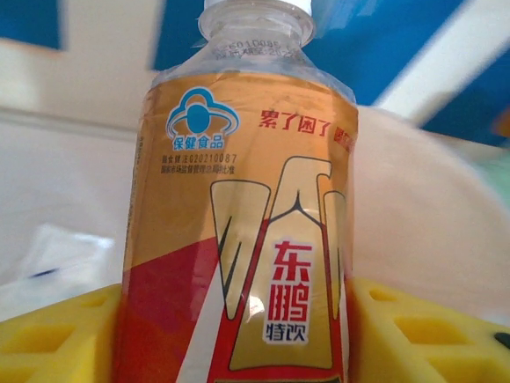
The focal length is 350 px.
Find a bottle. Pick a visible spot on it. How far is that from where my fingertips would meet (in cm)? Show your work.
Where the fingertips would meet: at (234, 300), depth ~ 9.4 cm
Bottle: at (237, 263), depth ~ 6.8 cm
Ahead = object depth - fingertip depth = 6.8 - 9.4 = -2.6 cm
Right of the fingertips ~ 0.0 cm
Down from the fingertips ~ -1.7 cm
Distance = sqrt(ahead**2 + right**2 + down**2) = sqrt((-2.6)**2 + 0.0**2 + (-1.7)**2) = 3.1 cm
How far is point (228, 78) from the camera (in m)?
0.08
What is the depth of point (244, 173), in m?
0.07
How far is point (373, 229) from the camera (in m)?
0.45
